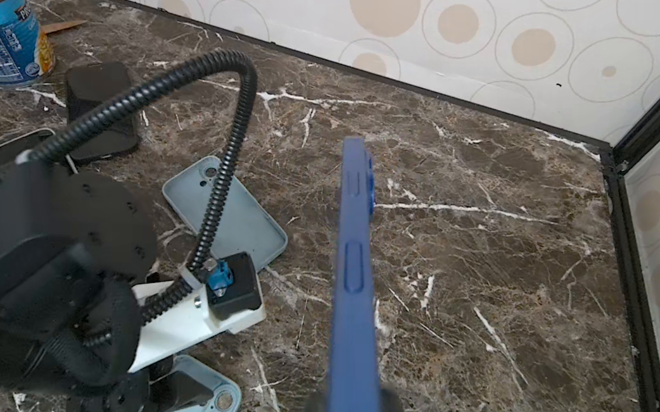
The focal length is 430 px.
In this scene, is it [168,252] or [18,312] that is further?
[168,252]

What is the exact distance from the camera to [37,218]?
18.5cm

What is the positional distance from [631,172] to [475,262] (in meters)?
0.360

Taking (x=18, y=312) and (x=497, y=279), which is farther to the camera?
(x=497, y=279)

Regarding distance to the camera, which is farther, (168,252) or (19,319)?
(168,252)

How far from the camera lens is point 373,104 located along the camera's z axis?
0.616 meters

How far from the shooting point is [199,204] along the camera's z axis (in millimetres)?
500

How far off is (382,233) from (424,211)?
0.064m

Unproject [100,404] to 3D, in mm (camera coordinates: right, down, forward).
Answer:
(-145, 117, 291)

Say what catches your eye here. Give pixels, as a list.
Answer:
- dark blue phone (355, 257)

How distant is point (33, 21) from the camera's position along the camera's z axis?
53.0 cm

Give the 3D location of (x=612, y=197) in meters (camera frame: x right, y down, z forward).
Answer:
(0.408, -0.012, 0.588)

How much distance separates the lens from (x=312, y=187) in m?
0.530

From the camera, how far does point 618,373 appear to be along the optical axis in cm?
44.5

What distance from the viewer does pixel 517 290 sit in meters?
0.485

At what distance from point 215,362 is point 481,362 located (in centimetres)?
26.3

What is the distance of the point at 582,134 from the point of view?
0.657 meters
